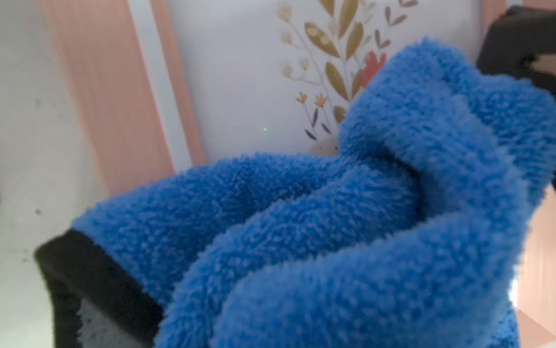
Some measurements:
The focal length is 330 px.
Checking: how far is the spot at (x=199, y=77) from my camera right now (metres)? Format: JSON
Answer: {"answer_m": 0.104}
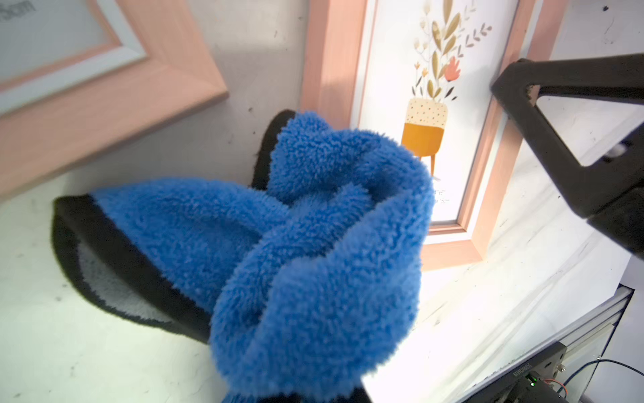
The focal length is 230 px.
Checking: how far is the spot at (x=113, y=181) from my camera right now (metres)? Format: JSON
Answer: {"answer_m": 0.088}
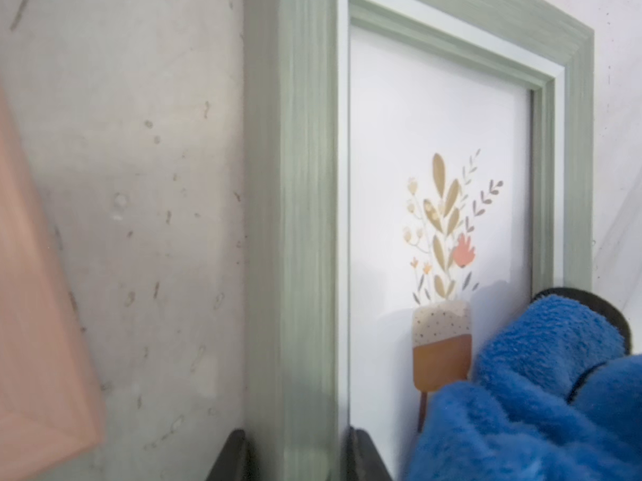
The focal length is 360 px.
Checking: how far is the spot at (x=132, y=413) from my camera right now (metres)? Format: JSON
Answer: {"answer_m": 0.081}
